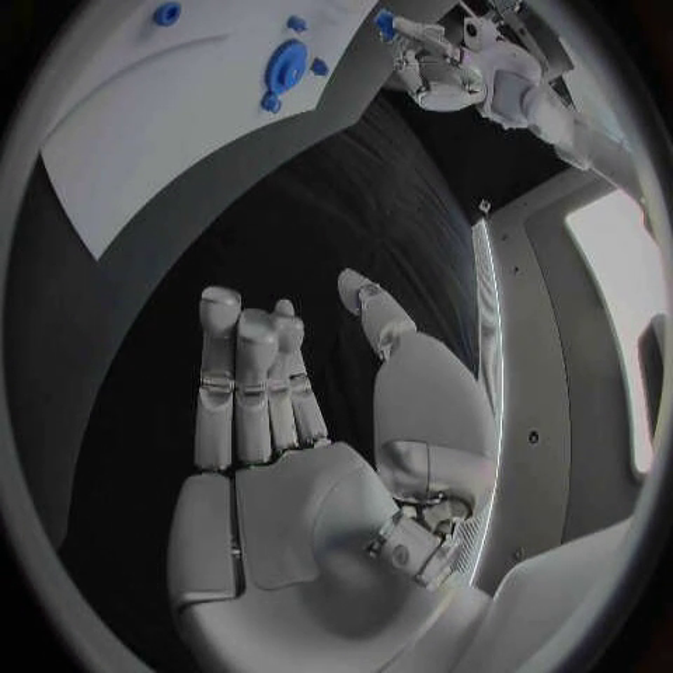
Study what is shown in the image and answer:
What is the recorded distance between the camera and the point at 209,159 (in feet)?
0.519

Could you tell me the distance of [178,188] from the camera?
0.476 feet
